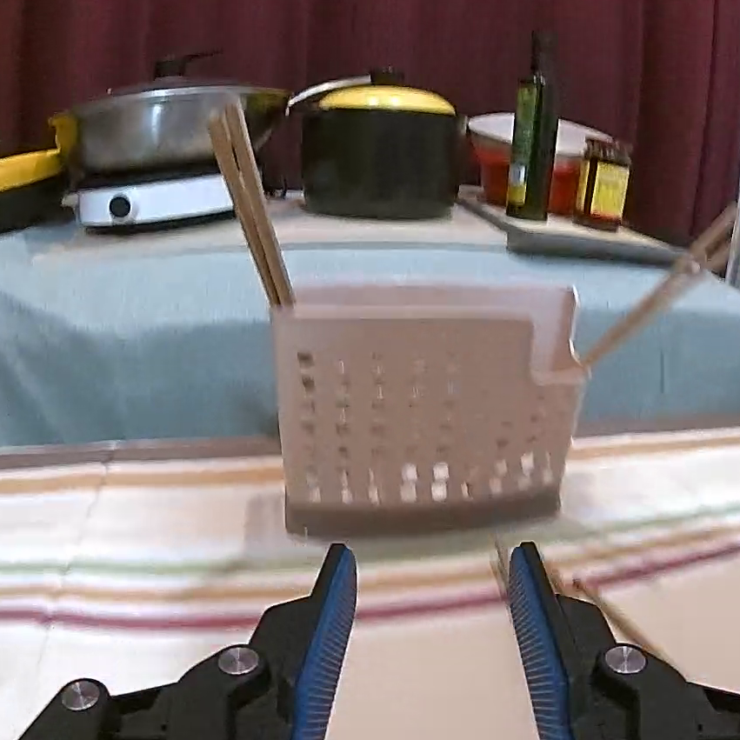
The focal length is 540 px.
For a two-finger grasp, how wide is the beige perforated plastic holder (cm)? 18.0 cm
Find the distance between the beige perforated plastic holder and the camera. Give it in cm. 30.0 cm
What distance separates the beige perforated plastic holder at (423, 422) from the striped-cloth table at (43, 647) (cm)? 25.7 cm
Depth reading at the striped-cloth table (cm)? 21.8 cm
